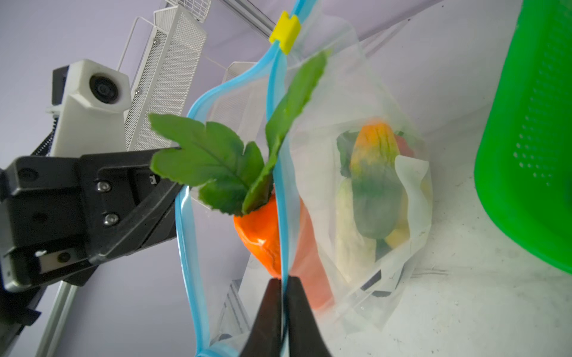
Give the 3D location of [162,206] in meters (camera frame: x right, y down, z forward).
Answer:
(-0.075, 0.020, 0.126)

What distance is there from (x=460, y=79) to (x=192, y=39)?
449mm

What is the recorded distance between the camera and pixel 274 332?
0.064m

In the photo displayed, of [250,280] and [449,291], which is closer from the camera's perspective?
[449,291]

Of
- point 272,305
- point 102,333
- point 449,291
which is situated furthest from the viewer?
point 102,333

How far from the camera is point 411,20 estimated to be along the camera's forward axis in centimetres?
37.4

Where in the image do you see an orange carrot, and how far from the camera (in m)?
(260, 234), 0.092 m

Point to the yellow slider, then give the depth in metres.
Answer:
(285, 31), 0.090 metres

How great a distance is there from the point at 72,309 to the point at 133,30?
62.9 cm

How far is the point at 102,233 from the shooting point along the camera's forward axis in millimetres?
124

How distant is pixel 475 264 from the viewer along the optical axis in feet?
0.707

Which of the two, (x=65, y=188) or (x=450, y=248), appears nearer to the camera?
(x=65, y=188)

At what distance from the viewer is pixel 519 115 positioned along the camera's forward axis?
15.6 cm

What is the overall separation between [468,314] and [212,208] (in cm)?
28.5

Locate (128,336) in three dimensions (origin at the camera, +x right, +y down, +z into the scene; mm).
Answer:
(-422, 423, 548)

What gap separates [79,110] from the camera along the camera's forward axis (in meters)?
0.151

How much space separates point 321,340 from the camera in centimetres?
6.0

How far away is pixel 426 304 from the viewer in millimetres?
240

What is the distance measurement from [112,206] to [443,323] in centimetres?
33.4
